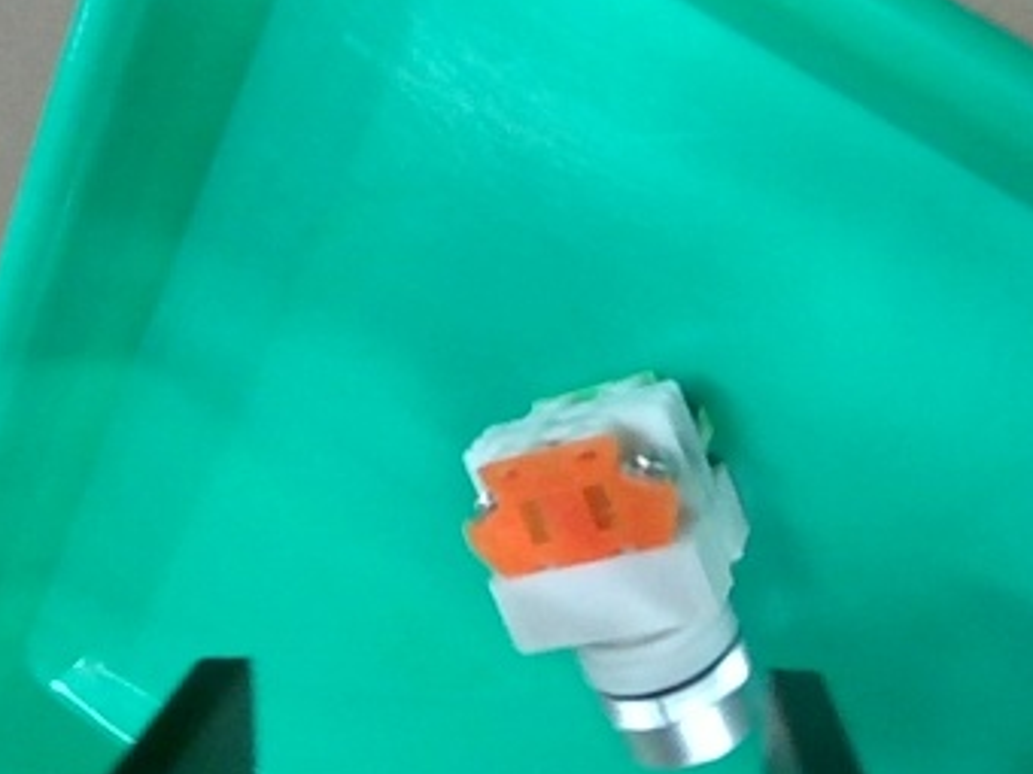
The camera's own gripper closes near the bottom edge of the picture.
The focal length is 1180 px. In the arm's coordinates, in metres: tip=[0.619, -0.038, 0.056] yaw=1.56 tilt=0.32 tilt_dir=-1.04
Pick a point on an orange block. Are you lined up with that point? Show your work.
Orange block: pixel (603, 544)
Going straight down, the gripper lands at: (573, 643)
Gap right in the picture ≈ 0.006 m
Gap up in the picture ≈ 0.019 m
Picture right, in the arm's axes = (cos(yaw), sin(yaw)) = (cos(1.56), sin(1.56)) = (0.011, 1.000)
Picture up, in the arm's axes = (-sin(yaw), cos(yaw)) = (-1.000, 0.011)
Move = gap right × picture right + gap up × picture up = 0.006 × (0.011, 1.000) + 0.019 × (-1.000, 0.011) = (-0.019, 0.006) m
Goal = tip + move = (0.619, -0.038) + (-0.019, 0.006) = (0.600, -0.032) m
Length of the move = √((-0.019)² + 0.006²) = 0.01992 m
Lined up (within 0.02 m)? 0.01992 < 0.02, so yes
